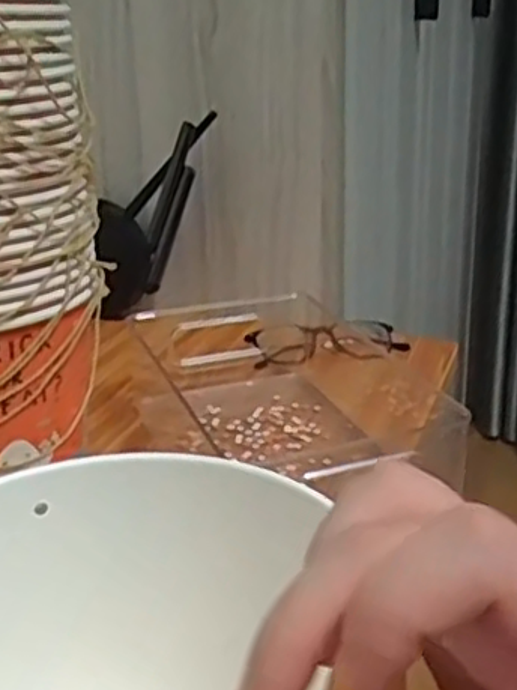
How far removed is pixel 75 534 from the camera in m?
0.323

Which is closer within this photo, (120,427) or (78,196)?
(78,196)

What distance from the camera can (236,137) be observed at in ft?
2.658

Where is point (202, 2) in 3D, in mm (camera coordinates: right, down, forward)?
(-50, -309, 782)

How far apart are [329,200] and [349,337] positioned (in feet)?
0.455

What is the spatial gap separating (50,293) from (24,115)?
0.098 m

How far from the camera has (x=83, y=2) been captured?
812mm

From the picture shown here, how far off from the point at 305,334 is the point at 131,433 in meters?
0.198

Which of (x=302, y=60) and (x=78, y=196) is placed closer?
(x=78, y=196)

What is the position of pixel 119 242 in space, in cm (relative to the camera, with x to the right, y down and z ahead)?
(-13.4, -9.9, 84.8)

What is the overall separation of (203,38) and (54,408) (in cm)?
42.2

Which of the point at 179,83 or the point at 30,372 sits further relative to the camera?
the point at 179,83

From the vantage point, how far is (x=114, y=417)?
2.250 ft

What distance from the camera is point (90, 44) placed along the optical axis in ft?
2.709

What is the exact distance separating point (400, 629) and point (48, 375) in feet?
1.267

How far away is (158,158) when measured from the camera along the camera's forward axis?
85.4cm

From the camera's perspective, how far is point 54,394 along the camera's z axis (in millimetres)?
521

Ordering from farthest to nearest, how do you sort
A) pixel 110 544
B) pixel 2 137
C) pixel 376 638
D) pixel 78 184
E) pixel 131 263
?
pixel 131 263, pixel 78 184, pixel 2 137, pixel 110 544, pixel 376 638

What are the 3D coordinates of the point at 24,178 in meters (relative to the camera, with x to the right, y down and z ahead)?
(-0.122, -0.087, 0.462)

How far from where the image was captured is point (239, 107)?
805 millimetres

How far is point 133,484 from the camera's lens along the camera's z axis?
1.071 ft

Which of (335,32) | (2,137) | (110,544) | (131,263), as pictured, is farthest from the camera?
(131,263)

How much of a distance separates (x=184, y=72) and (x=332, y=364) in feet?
1.019
